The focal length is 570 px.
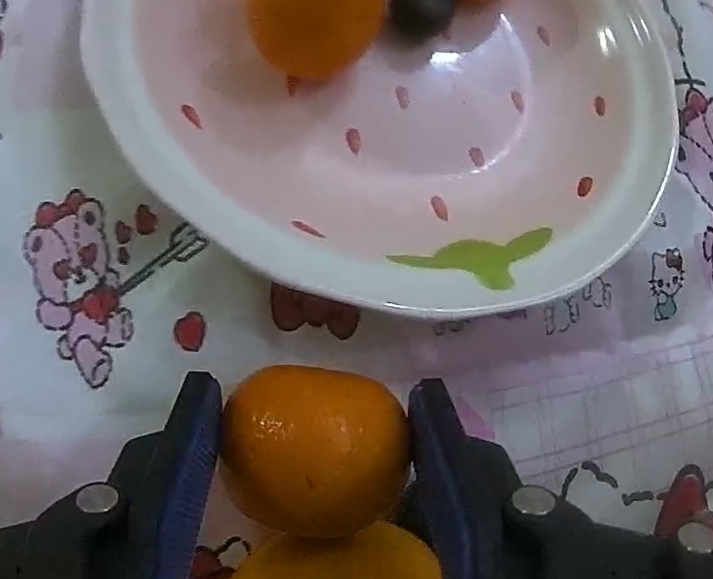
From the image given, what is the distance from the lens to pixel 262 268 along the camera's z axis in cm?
12.7

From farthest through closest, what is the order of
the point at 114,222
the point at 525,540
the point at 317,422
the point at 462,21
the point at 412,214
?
1. the point at 462,21
2. the point at 412,214
3. the point at 114,222
4. the point at 317,422
5. the point at 525,540

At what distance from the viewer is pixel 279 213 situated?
0.482ft

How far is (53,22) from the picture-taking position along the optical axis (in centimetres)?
14.4

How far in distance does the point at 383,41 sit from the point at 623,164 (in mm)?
91

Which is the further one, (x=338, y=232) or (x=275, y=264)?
(x=338, y=232)

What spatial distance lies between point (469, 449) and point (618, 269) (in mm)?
108

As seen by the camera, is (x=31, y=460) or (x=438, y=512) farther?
(x=31, y=460)

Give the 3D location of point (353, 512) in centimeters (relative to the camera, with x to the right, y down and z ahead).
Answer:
(0.0, 4.5, 10.9)

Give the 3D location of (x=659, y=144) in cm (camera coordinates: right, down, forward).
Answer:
(10.3, -4.7, 16.8)

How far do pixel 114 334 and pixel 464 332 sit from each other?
9.8 centimetres

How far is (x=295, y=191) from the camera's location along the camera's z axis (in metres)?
0.158

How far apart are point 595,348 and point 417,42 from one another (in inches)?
4.67

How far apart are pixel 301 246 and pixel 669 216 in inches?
5.23

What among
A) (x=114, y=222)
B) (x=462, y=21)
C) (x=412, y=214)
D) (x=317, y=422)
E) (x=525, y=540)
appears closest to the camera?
(x=525, y=540)

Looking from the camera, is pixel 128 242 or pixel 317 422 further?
pixel 128 242

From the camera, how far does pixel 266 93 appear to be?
166 millimetres

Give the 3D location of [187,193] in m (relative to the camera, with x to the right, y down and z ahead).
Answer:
(-0.040, -0.023, 0.130)

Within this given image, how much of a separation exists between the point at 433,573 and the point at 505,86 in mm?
157

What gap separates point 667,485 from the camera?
16.4cm

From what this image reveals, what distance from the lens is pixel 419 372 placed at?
16.0 centimetres

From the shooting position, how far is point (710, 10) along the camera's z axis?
19.9 centimetres

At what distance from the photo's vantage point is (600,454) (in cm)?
16.6
